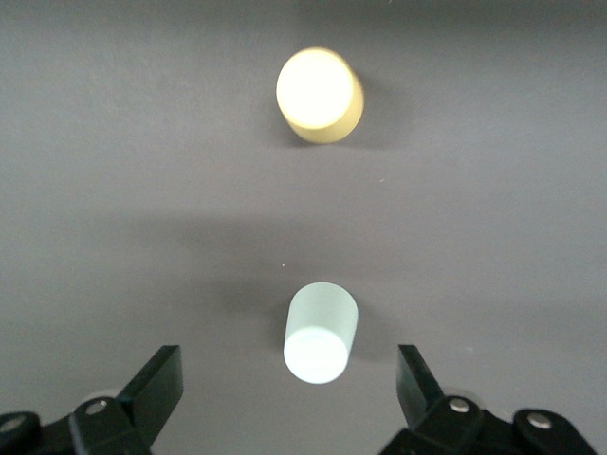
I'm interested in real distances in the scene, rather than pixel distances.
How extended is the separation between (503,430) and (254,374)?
372mm

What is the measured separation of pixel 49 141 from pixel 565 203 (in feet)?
1.769

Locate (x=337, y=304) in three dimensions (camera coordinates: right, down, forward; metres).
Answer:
(0.031, 0.074, 0.360)

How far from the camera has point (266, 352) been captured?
425mm

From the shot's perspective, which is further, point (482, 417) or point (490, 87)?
point (490, 87)

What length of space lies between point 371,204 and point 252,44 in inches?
7.66

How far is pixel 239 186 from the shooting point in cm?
38.5

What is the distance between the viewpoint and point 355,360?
16.23 inches

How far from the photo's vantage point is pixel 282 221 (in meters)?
0.388

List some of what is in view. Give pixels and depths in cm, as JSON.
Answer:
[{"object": "yellow cup", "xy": [319, 96], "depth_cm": 27.3}, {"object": "pale green cup", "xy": [320, 335], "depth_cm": 31.2}]

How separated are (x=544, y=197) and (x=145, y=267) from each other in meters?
0.427

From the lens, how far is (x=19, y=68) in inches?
15.27

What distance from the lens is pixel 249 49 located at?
0.354m

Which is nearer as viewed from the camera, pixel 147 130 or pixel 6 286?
pixel 147 130

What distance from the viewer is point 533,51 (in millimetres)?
324

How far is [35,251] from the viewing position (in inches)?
17.11

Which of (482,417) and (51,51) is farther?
(51,51)

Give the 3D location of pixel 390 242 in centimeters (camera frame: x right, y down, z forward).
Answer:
(8.7, 1.4, 37.8)
